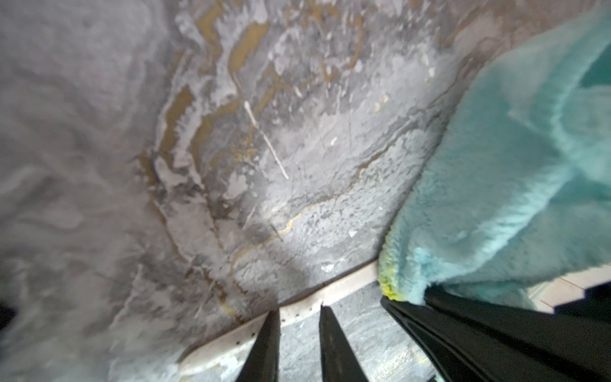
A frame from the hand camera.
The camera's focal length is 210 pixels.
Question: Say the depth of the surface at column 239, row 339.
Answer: Around 0.089 meters.

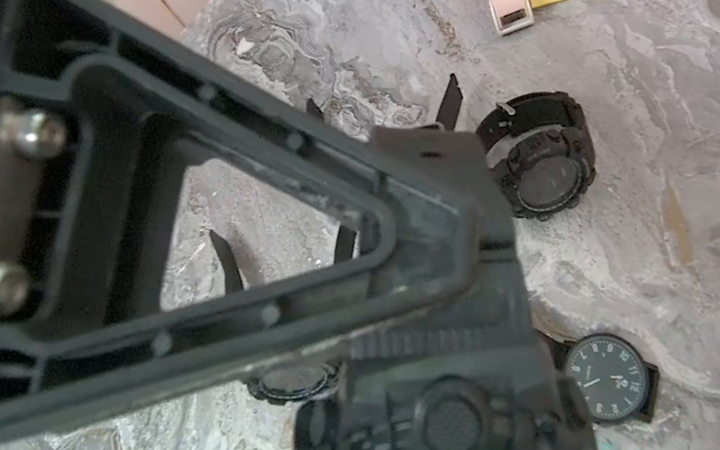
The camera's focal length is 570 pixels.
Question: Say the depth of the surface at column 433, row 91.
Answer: Around 0.423 meters.

